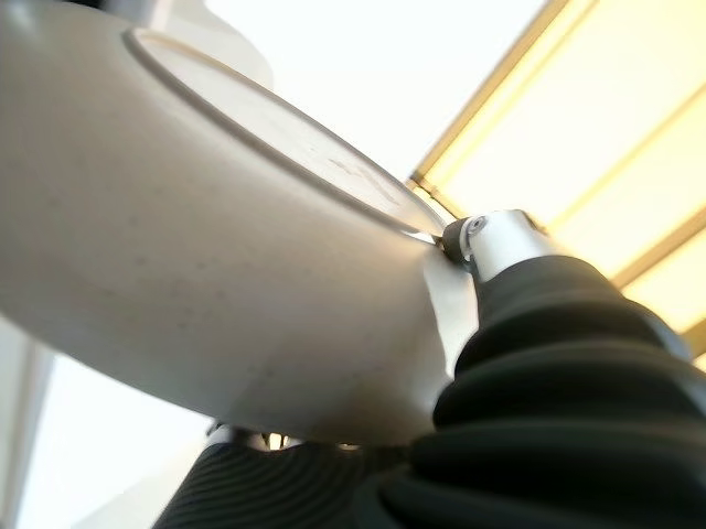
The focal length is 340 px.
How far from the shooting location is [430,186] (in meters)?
0.714

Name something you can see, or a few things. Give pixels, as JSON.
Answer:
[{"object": "plate", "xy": [198, 244]}]
